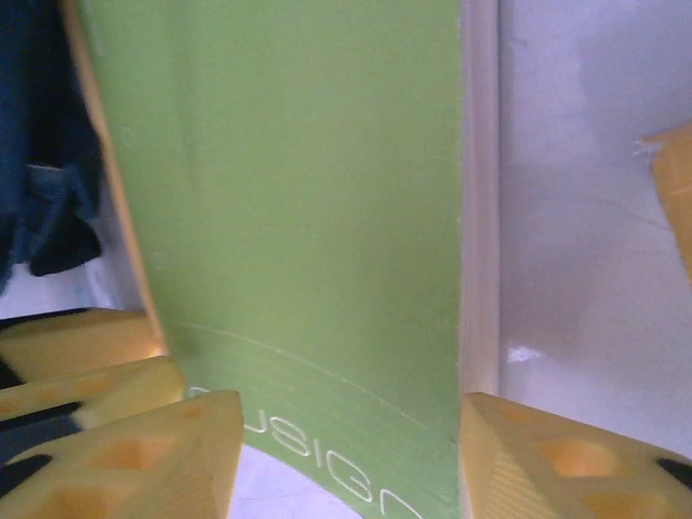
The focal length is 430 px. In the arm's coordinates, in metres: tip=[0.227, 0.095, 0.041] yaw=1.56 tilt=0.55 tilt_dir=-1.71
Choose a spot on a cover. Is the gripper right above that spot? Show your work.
Cover: pixel (292, 195)
Going straight down, the gripper lands at: (397, 355)
Error right in the image ≈ -0.034 m
Error up in the image ≈ 0.039 m
Image right, in the arm's axes = (cos(yaw), sin(yaw)) = (cos(1.56), sin(1.56)) = (0.011, 1.000)
Image up, in the arm's axes = (-sin(yaw), cos(yaw)) = (-1.000, 0.011)
Move = error right × image right + error up × image up = -0.034 × (0.011, 1.000) + 0.039 × (-1.000, 0.011) = (-0.039, -0.034) m
Target = tip + move = (0.227, 0.095) + (-0.039, -0.034) = (0.188, 0.061) m
Length of the move = √((-0.039)² + (-0.034)²) = 0.052 m
Lined up (within 0.02 m)? 0.052 ≥ 0.02, so no
